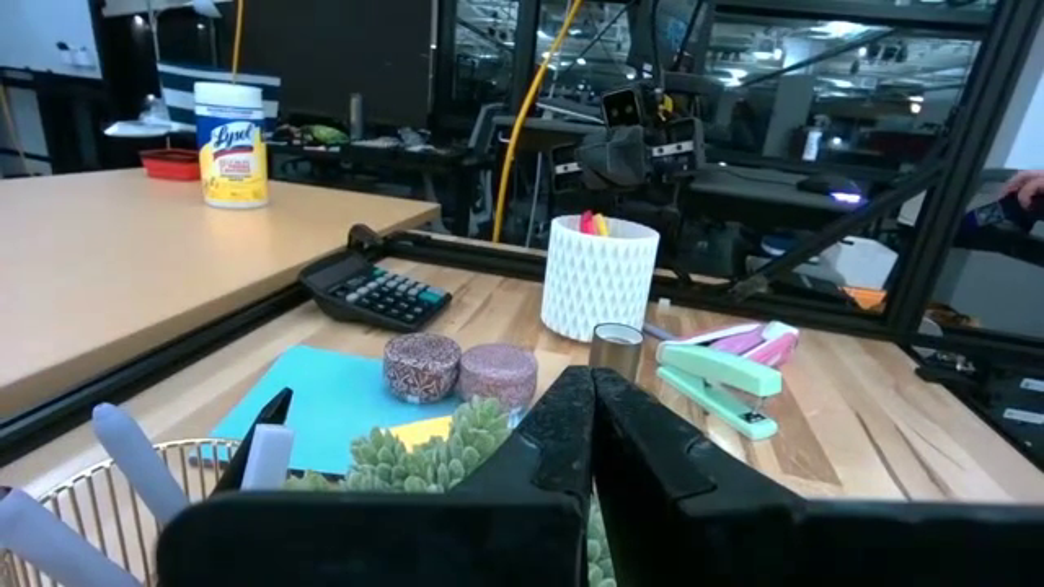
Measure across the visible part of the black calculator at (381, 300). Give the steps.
True span ≈ 15.3 cm
Opposite edges: (305, 267), (427, 321)
Span in the image = √((427 − 305)² + (321 − 267)²) = 133 px
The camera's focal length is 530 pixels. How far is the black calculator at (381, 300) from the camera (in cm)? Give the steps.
Depth = focal length × true span / span in the image = 530 × 15.3 / 133 = 61.0 cm
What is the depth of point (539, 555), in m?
0.04
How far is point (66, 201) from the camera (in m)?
0.92
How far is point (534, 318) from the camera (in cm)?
63.2
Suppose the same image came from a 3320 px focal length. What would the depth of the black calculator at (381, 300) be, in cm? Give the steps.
Depth = focal length × true span / span in the image = 3320 × 15.3 / 133 = 381.9 cm
